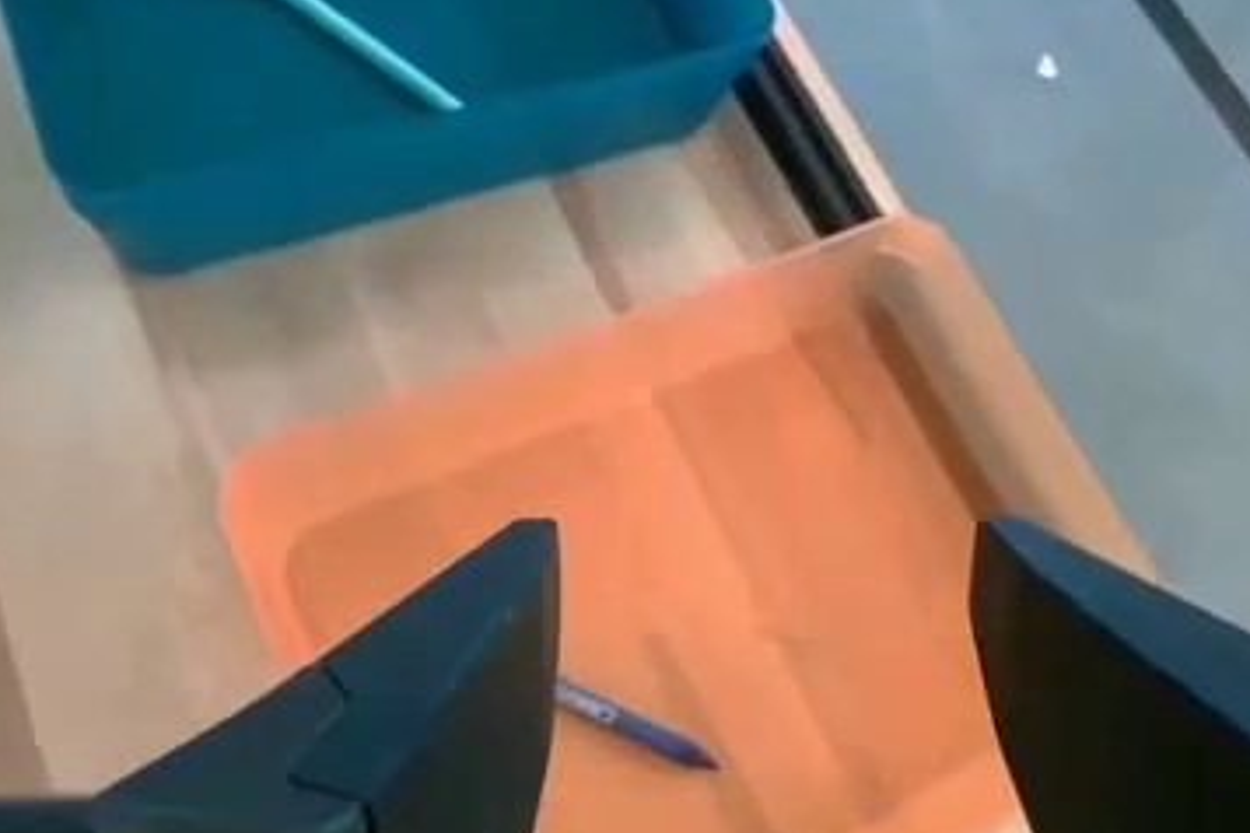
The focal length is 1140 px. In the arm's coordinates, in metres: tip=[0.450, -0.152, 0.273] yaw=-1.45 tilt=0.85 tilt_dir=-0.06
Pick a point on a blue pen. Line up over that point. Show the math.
Blue pen: at (632, 722)
Spot straight below the gripper: (525, 827)
Offset right in the picture ~ 0.032 m
Offset up in the picture ~ 0.032 m
Picture right, in the arm's axes = (cos(yaw), sin(yaw)) = (cos(-1.45), sin(-1.45)) = (0.121, -0.993)
Picture up, in the arm's axes = (-sin(yaw), cos(yaw)) = (0.993, 0.121)
Move = offset right * picture right + offset up * picture up = 0.032 * (0.121, -0.993) + 0.032 * (0.993, 0.121) = (0.036, -0.028) m
Goal = tip + move = (0.450, -0.152) + (0.036, -0.028) = (0.486, -0.180) m
Distance to move = sqrt(0.036**2 + (-0.028)**2) = 0.046 m
Lined up to begin with (within 0.02 m)? 0.046 >= 0.02, so no
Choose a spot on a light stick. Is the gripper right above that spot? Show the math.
Light stick: at (323, 12)
Spot straight below the gripper: (525, 827)
Offset right in the picture ~ -0.101 m
Offset up in the picture ~ 0.296 m
Picture right, in the arm's axes = (cos(yaw), sin(yaw)) = (cos(-1.45), sin(-1.45)) = (0.121, -0.993)
Picture up, in the arm's axes = (-sin(yaw), cos(yaw)) = (0.993, 0.121)
Move = offset right * picture right + offset up * picture up = -0.101 * (0.121, -0.993) + 0.296 * (0.993, 0.121) = (0.282, 0.136) m
Goal = tip + move = (0.450, -0.152) + (0.282, 0.136) = (0.732, -0.016) m
Distance to move = sqrt(0.282**2 + 0.136**2) = 0.313 m
Lined up (within 0.02 m)? 0.313 >= 0.02, so no
